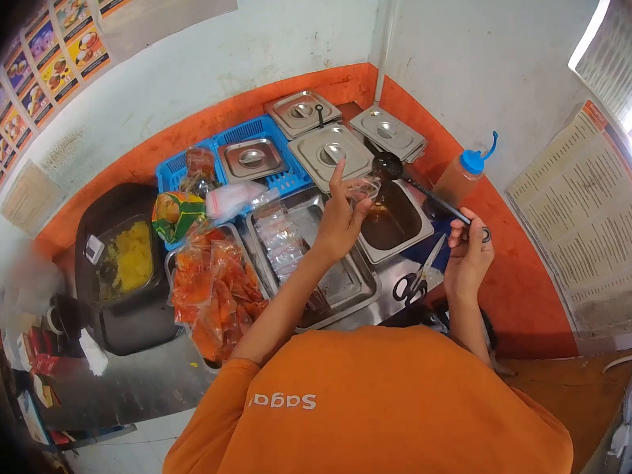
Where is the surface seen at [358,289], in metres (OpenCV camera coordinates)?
(0.094, 0.117, 0.528)

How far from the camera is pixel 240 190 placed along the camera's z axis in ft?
1.838

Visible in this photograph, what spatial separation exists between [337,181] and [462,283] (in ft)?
0.739

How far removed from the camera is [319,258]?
35.4cm

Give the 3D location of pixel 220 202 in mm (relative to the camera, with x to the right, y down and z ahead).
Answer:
(-225, -80, 546)

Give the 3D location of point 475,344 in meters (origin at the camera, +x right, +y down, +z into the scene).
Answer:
(0.228, 0.158, 0.276)

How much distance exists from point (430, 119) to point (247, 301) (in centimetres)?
62.6

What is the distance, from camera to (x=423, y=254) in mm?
533

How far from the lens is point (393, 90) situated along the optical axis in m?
0.616

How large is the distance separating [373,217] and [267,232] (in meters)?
0.263

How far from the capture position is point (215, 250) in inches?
19.78

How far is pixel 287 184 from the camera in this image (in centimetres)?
63.7

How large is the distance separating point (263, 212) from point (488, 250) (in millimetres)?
465

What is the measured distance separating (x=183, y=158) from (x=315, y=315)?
1.900 feet

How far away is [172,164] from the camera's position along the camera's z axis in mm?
626

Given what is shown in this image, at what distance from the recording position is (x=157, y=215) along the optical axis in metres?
0.464

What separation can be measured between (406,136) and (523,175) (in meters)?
0.308

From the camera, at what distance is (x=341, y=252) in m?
0.353
